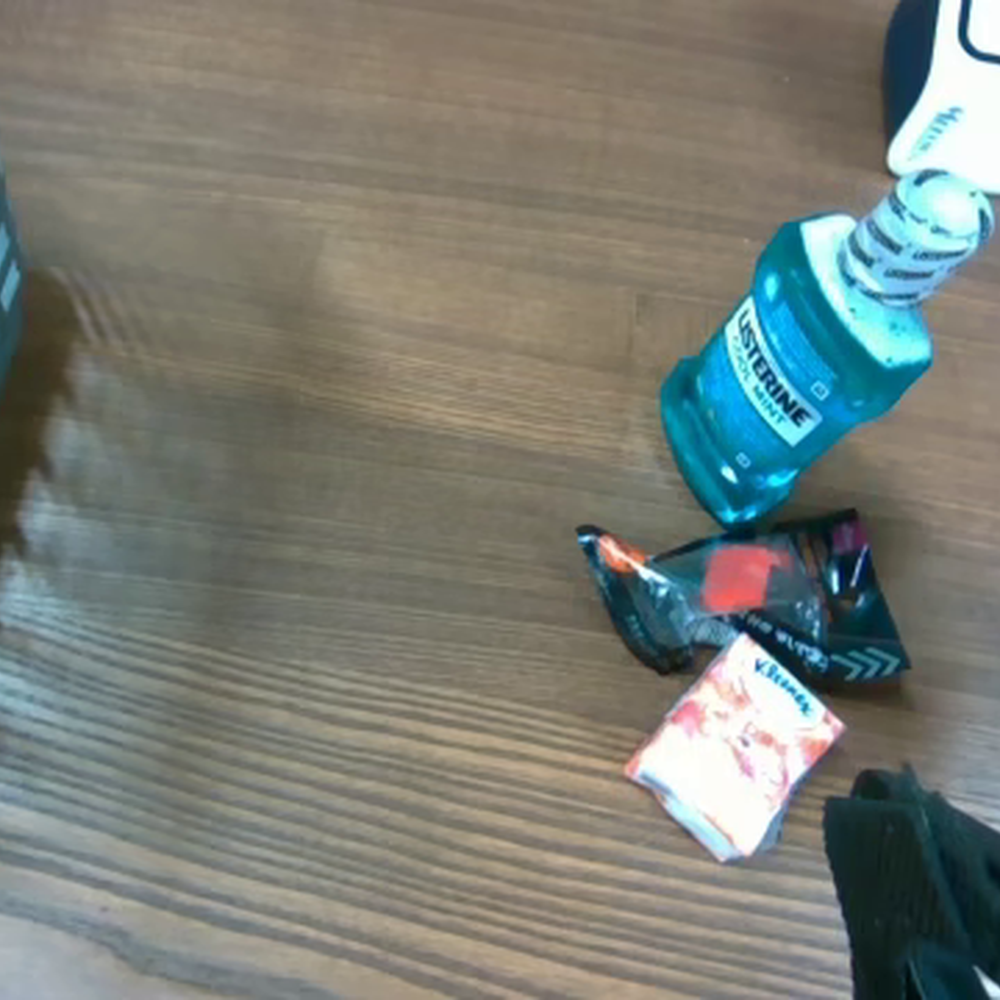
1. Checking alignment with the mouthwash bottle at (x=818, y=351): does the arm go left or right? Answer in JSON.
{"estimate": "right"}
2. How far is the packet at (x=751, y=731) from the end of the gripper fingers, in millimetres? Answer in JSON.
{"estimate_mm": 294}
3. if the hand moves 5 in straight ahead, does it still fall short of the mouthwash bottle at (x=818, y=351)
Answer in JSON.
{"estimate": true}
